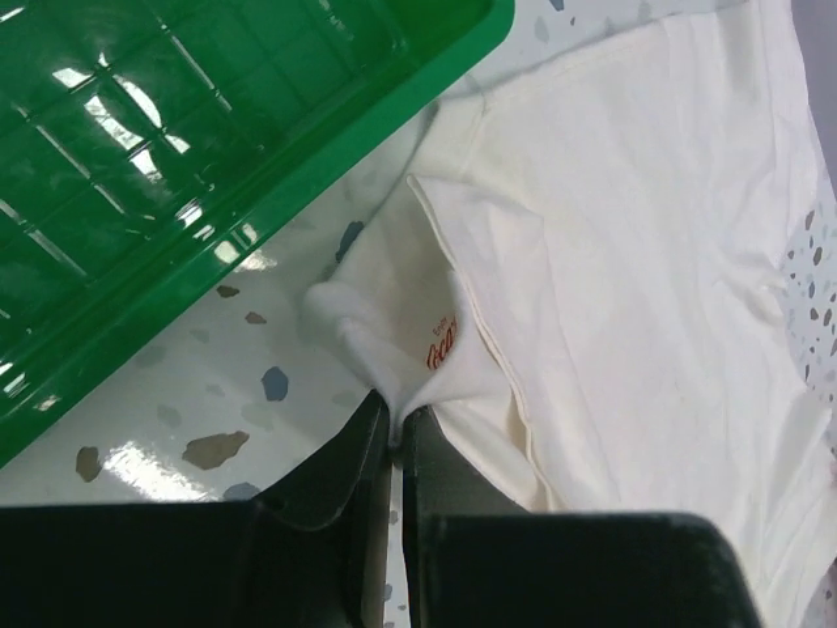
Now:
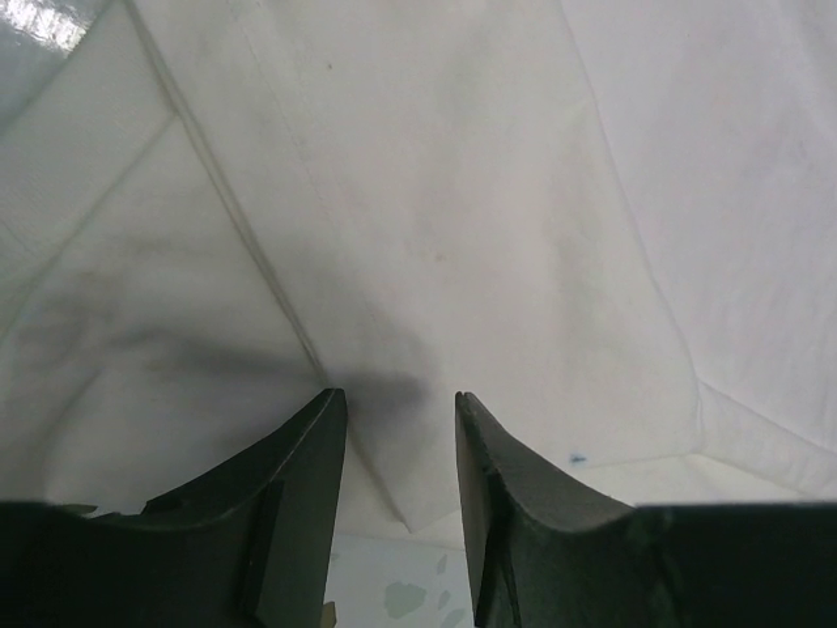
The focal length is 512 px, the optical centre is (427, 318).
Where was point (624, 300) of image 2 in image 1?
hidden
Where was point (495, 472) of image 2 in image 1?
on the gripper
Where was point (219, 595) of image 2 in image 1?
on the gripper
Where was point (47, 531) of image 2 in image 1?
on the gripper
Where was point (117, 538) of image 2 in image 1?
on the gripper
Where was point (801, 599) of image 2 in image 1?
on the gripper
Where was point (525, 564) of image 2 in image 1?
on the gripper
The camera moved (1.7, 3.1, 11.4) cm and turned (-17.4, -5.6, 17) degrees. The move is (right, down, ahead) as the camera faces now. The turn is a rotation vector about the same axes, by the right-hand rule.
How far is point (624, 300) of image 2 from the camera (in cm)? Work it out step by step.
Same point in image 1: hidden, so can't triangulate
Depth by eye ≈ 21.1 cm
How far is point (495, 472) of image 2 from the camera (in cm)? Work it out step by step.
Same point in image 1: it moves with the camera, so can't triangulate
Depth by eye ≈ 8.7 cm
